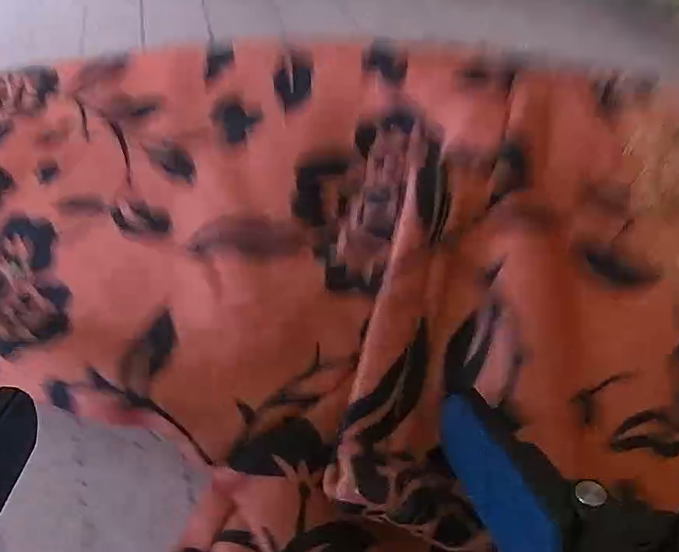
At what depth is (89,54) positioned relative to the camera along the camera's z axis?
19.8 centimetres

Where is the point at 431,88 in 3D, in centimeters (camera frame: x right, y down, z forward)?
(3.7, -6.9, 17.0)

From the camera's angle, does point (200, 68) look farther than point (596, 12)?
No

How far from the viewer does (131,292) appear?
0.446 ft

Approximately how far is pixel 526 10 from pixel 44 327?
28.0cm

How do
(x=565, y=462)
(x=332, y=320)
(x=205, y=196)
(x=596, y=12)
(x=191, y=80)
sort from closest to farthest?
(x=565, y=462), (x=332, y=320), (x=205, y=196), (x=191, y=80), (x=596, y=12)

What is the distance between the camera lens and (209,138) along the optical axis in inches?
6.56

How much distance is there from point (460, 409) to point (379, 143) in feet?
0.312

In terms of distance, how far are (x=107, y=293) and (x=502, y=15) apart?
9.29 inches

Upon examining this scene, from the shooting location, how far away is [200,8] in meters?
0.214

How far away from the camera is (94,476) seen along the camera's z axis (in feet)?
0.399

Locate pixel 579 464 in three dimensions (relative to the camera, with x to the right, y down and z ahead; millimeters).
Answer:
(66, 49, 109)

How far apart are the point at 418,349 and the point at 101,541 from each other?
0.107 metres

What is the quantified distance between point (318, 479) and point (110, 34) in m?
0.228

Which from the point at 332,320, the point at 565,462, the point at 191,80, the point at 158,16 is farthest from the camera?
the point at 158,16

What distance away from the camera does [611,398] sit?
11.8cm

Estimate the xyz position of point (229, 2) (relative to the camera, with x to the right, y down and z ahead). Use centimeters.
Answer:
(-5.2, -14.3, 21.6)

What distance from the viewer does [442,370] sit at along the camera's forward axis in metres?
0.123

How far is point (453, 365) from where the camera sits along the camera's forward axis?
0.403ft

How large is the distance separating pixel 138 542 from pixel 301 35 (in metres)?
0.216

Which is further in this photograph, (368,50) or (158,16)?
(158,16)

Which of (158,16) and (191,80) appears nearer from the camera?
(191,80)

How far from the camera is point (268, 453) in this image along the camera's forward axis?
115 millimetres
